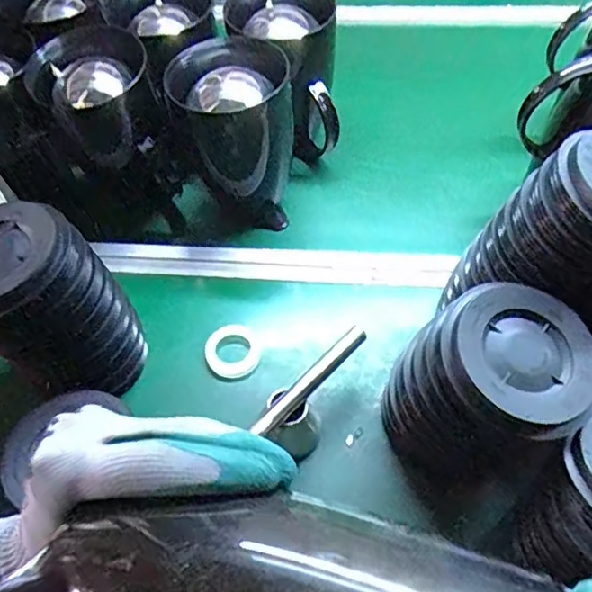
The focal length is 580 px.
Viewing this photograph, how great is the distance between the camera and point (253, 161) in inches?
26.44

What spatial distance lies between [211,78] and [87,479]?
1.611 feet

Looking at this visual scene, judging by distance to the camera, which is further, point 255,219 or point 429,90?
point 429,90

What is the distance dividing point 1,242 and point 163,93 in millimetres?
271

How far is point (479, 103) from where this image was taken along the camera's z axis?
2.776 ft

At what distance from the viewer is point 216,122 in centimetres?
64.2

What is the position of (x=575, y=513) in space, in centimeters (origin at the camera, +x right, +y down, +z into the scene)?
(20.6, 16.0, 42.5)

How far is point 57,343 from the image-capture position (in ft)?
1.71

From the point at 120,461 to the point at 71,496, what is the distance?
0.02 m

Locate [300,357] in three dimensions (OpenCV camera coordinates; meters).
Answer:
(0.004, 0.066, 0.619)

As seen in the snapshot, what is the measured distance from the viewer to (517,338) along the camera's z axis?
43.4 cm

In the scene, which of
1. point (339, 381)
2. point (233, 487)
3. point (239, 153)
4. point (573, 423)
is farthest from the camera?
point (239, 153)

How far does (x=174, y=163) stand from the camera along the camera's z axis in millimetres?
689

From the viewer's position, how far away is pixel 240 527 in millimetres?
231

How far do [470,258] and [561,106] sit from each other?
0.765ft

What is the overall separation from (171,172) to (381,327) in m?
0.32

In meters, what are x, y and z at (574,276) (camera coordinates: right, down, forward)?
(0.240, -0.017, 0.496)

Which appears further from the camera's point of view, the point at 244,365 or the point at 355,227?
the point at 355,227

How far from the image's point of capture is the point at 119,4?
73.6 cm

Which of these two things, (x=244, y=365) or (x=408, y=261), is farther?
(x=408, y=261)

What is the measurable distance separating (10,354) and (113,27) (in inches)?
18.16

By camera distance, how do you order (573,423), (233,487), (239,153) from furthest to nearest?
1. (239,153)
2. (573,423)
3. (233,487)

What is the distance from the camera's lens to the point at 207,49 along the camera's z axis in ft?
2.14
